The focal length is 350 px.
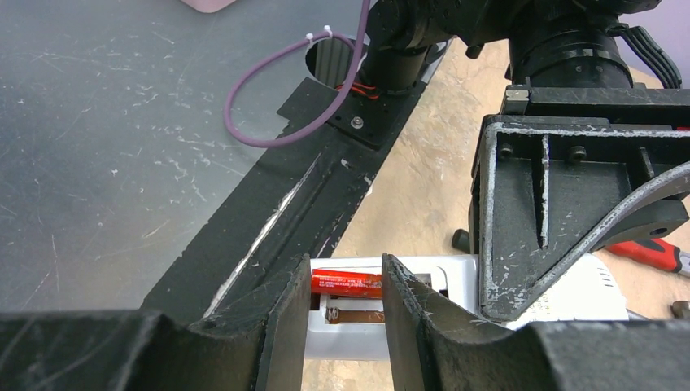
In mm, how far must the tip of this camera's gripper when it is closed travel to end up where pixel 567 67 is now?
148

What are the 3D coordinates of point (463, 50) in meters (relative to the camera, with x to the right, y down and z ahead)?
(0.153, -0.205, 0.481)

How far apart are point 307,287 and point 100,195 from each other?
11.38 inches

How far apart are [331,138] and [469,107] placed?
0.18 metres

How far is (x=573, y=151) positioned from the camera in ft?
0.49

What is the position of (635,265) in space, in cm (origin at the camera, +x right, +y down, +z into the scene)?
(29.2, 6.7, 36.0)

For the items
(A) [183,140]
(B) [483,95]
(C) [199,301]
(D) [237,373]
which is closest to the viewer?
(D) [237,373]

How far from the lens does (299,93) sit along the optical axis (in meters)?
0.40

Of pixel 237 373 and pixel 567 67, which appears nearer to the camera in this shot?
pixel 237 373

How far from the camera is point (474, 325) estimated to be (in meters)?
0.07

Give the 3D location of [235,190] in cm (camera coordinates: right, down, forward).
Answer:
(-10.8, -0.9, 33.0)

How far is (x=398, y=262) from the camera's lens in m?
0.13

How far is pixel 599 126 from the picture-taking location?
5.71 inches

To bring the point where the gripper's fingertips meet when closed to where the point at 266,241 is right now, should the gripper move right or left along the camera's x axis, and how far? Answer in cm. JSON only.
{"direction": "left", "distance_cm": 7.3}

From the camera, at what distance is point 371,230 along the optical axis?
1.092 ft

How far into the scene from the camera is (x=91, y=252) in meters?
0.28

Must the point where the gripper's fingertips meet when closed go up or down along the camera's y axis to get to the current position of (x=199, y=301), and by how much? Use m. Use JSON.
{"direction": "down", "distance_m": 0.054}

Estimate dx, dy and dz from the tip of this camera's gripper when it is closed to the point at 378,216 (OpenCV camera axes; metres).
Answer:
(0.028, -0.011, 0.193)

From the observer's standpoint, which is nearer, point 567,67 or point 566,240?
point 566,240

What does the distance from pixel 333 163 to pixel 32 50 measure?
0.34m

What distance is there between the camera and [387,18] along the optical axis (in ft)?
1.04

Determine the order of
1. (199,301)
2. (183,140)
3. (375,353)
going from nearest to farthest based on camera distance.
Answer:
(375,353) → (199,301) → (183,140)

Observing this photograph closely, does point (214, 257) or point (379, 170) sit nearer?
point (214, 257)

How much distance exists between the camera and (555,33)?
19.2cm

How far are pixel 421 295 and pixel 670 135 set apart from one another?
0.414 ft

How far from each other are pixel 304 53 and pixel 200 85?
12.9 cm
